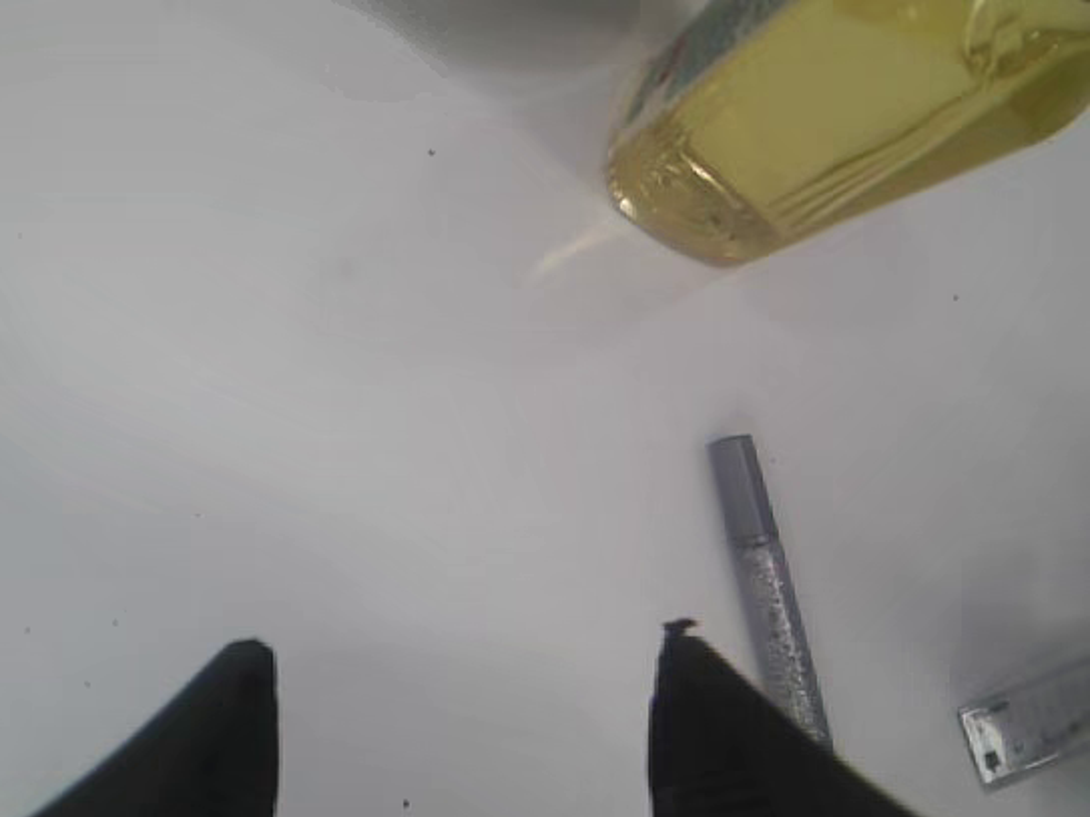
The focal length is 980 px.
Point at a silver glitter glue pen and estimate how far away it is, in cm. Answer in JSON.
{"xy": [771, 607], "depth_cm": 29.2}
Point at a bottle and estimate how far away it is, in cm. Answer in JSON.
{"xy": [789, 115], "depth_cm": 22.3}
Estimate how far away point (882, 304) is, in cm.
31.5
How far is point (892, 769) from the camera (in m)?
0.306
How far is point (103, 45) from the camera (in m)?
0.266
